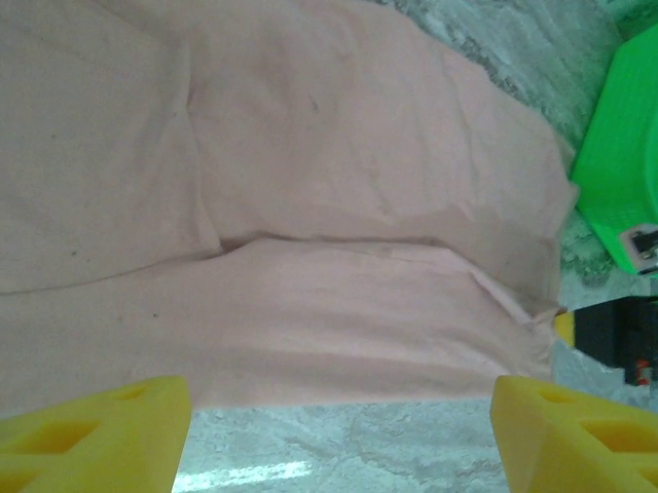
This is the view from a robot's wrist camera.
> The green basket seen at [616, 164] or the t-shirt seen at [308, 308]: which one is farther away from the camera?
the green basket
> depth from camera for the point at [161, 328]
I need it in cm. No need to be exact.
approximately 24 cm
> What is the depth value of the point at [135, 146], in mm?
approximately 235 mm
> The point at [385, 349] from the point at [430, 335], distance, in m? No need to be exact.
approximately 0.05 m
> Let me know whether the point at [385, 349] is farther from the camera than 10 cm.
yep
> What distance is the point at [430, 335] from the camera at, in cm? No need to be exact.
approximately 36 cm
